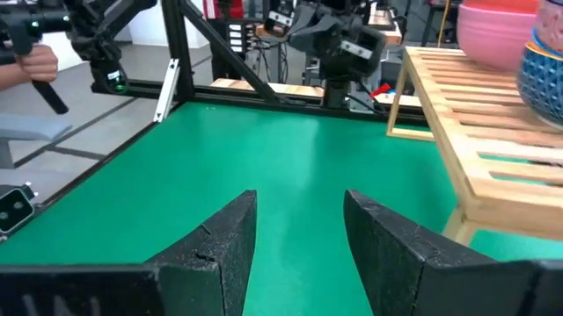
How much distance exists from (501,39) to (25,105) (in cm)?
369.3

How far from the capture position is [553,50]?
0.726 ft

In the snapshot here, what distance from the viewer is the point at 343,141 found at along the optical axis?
55.6 centimetres

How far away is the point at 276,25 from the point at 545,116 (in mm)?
349

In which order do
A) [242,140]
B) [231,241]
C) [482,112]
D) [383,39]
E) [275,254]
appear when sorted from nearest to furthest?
[231,241] → [482,112] → [275,254] → [383,39] → [242,140]

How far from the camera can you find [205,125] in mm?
610

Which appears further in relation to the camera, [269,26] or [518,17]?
[269,26]

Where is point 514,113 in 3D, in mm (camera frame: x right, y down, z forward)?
(221, -42, 266)

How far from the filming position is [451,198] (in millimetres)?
416

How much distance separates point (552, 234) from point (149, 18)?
197.26 inches

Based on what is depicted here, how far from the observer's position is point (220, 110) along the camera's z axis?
2.234 feet

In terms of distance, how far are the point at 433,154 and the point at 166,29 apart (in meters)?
0.604

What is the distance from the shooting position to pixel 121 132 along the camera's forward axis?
7.791 ft

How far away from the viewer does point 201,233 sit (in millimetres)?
71

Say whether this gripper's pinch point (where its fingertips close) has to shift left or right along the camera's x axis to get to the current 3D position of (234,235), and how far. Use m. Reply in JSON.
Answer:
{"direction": "left", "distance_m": 0.021}

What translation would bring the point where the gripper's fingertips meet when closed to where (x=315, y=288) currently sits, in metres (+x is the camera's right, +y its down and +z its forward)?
(0.027, 0.118, 0.189)

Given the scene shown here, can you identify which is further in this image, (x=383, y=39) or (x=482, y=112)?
(x=383, y=39)

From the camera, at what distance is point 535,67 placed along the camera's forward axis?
0.234m

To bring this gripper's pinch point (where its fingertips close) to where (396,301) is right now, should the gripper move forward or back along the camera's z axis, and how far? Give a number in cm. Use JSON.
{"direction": "back", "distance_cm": 3.8}

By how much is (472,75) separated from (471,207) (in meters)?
0.262

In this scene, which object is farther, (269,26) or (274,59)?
(274,59)

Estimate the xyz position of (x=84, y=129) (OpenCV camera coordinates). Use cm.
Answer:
(-166.6, -24.5, 242.9)

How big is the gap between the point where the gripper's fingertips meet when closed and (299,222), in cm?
27.6

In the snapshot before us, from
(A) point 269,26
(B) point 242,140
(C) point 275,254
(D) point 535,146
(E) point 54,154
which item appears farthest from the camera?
(E) point 54,154

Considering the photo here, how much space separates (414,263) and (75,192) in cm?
49.3

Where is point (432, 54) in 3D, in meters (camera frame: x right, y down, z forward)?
(0.243, -0.164, 0.451)

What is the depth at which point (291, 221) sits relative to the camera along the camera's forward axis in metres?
0.378
